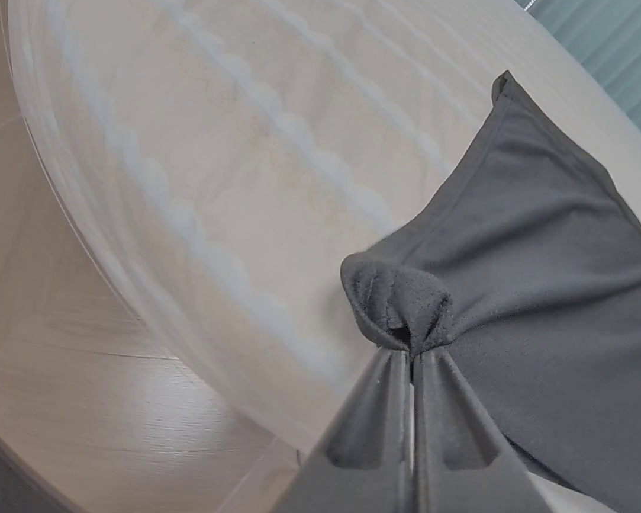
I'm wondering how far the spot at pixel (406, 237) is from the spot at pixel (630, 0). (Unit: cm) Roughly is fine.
Roughly 170 centimeters in a straight line.
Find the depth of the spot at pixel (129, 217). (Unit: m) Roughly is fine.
It's 0.17 meters away.
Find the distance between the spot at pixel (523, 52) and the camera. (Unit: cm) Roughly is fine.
I'd estimate 42 centimeters.
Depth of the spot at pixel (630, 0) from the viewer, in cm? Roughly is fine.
Approximately 58 centimeters.
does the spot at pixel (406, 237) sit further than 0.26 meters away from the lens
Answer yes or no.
No
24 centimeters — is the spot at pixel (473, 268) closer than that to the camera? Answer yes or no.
Yes
